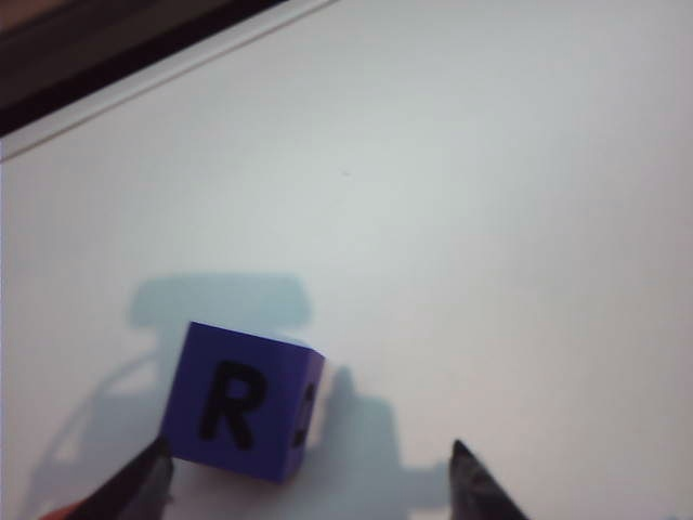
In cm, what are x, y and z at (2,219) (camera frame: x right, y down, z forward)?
(-18.8, -2.2, 26.3)

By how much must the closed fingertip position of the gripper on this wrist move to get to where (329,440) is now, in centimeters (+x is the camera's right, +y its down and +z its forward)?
(-0.3, 4.5, 13.4)

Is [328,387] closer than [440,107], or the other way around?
[328,387]

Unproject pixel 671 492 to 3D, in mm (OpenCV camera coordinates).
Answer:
(140, 102, 217)

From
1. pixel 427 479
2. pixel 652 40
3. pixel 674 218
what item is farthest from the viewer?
pixel 652 40

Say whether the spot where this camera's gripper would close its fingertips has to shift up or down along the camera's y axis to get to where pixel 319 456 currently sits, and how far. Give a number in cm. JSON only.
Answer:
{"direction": "down", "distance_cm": 5.2}

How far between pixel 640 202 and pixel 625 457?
0.404 ft

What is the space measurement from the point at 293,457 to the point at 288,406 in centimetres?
2.9

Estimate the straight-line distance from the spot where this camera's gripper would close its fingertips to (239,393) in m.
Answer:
0.098

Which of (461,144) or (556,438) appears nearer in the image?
(556,438)

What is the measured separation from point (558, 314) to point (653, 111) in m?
0.123

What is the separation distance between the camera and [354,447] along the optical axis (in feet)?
0.746

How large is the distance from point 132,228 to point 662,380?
10.64 inches

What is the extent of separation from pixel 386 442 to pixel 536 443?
68mm

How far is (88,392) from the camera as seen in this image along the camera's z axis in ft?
0.785

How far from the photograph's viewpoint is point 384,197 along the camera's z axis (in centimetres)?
25.6

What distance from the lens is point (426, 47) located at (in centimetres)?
27.6

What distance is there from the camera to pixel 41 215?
26.3cm

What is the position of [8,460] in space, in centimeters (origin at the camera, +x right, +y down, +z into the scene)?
(-16.6, 9.5, 23.3)

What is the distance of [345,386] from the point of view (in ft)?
0.769

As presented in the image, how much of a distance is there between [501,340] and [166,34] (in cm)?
25.3

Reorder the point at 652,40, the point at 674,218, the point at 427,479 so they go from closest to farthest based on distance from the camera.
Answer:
1. the point at 427,479
2. the point at 674,218
3. the point at 652,40

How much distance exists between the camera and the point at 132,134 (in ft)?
0.891

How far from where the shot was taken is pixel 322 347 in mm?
239

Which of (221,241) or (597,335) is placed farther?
(221,241)

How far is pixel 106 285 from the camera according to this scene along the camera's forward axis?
0.826 ft

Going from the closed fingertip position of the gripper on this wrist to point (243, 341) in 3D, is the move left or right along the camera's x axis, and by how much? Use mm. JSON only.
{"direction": "left", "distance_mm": 34}
